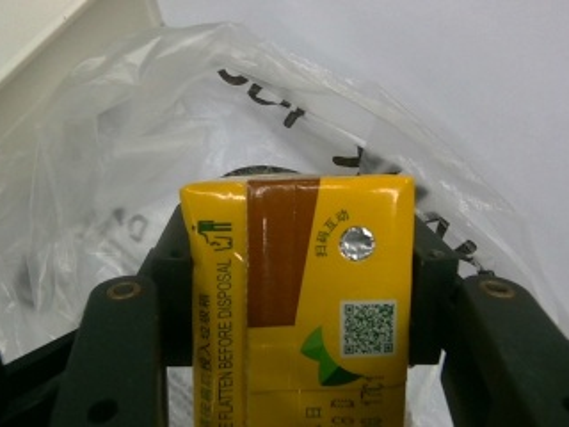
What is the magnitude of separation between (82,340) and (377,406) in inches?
2.25

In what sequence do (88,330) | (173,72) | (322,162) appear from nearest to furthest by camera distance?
(88,330)
(173,72)
(322,162)

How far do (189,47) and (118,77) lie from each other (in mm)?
33

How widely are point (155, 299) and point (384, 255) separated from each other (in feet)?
0.144

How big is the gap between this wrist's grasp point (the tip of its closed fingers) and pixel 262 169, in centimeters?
12.7

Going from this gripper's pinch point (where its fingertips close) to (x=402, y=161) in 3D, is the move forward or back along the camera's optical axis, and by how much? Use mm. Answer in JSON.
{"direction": "forward", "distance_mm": 73}

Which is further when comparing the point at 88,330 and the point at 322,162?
the point at 322,162

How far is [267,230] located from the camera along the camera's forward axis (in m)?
0.074

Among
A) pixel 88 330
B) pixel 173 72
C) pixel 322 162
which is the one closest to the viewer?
pixel 88 330

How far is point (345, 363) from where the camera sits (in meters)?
0.077

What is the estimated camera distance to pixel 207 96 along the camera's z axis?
0.790 feet

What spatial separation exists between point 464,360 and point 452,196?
0.129 metres

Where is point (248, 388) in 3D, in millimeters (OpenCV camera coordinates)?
(-7, 35, 77)

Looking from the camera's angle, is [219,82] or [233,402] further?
[219,82]

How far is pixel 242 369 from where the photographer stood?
76 mm

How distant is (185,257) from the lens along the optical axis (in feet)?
0.248

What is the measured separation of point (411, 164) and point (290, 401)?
137 millimetres

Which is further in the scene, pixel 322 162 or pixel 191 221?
pixel 322 162

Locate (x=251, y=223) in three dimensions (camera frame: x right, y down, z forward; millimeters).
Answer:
(-6, 2, 74)

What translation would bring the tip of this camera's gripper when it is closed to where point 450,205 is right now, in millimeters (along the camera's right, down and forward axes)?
(76, -10, 76)

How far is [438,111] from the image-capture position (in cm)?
24.0

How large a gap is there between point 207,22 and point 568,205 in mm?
248

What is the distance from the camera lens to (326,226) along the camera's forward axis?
75 millimetres

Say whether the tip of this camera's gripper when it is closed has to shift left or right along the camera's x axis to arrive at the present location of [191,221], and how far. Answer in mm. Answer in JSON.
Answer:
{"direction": "left", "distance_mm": 22}

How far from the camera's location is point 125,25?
0.656 feet

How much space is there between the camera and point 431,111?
0.787 feet

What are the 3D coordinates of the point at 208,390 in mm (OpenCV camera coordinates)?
(-15, 36, 77)
